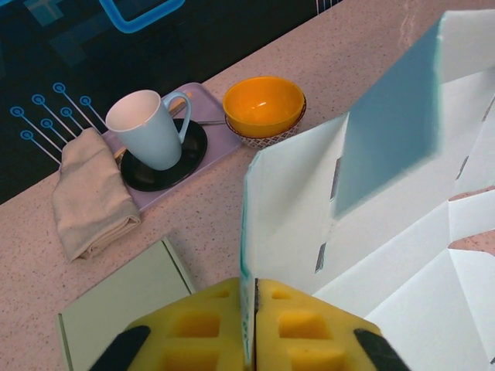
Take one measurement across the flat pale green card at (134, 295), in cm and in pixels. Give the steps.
Real size ≈ 15.4 cm
Opposite edges: (62, 349), (181, 261)
Apparent size = √((181 - 62)² + (349 - 261)²) = 148 px
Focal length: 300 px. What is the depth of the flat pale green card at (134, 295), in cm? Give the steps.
Depth = focal length × real size / apparent size = 300 × 15.4 / 148 = 31.2 cm
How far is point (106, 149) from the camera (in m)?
0.517
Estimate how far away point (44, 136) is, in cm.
51.5
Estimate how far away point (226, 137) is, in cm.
49.4
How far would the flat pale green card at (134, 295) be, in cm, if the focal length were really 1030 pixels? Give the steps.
Depth = focal length × real size / apparent size = 1030 × 15.4 / 148 = 107.2 cm
